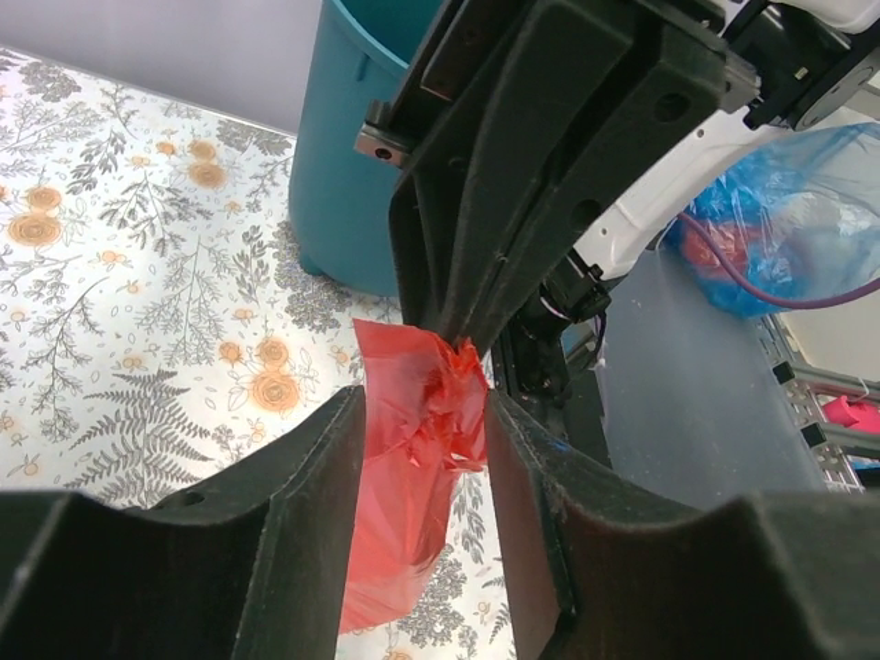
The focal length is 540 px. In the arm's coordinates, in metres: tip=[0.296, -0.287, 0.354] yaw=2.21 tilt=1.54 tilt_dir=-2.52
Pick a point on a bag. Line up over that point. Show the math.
Bag: at (426, 388)
Spot straight below the gripper: (393, 441)
Offset right in the picture ≈ 0.004 m
Offset up in the picture ≈ 0.011 m
Picture right, in the arm's axes = (cos(yaw), sin(yaw)) = (cos(2.21), sin(2.21)) = (-0.597, 0.803)
Picture up, in the arm's axes = (-sin(yaw), cos(yaw)) = (-0.803, -0.597)
Move = offset right · picture right + offset up · picture up = 0.004 · (-0.597, 0.803) + 0.011 · (-0.803, -0.597) = (-0.011, -0.003) m
New position = tip + move = (0.296, -0.287) + (-0.011, -0.003) = (0.285, -0.290) m
Distance to move = √((-0.011)² + (-0.003)²) = 0.011 m
Lined up before moving (within 0.02 m)? 0.011 < 0.02, so yes
